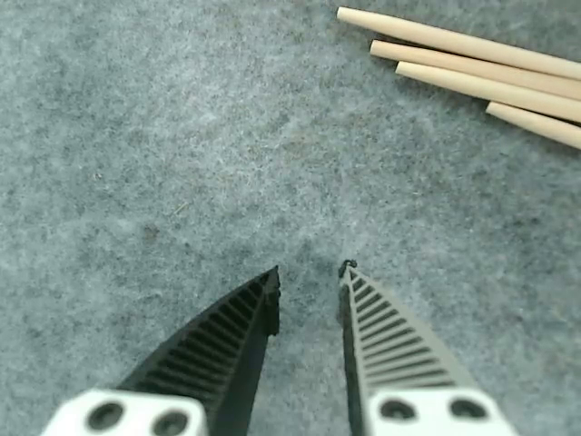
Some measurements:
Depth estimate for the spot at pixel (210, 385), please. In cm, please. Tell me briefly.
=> About 8.2 cm from the camera.
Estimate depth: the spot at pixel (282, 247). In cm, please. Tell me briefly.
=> About 13.1 cm from the camera.
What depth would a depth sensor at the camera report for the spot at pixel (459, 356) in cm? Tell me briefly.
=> I'd estimate 12.3 cm.
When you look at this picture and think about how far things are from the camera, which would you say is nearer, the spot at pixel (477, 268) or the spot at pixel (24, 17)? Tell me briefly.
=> Pretty sure it's the spot at pixel (477, 268).
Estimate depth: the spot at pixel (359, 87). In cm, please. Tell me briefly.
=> Somewhere near 13.3 cm.
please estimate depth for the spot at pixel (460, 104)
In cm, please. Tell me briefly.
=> Approximately 12.9 cm.
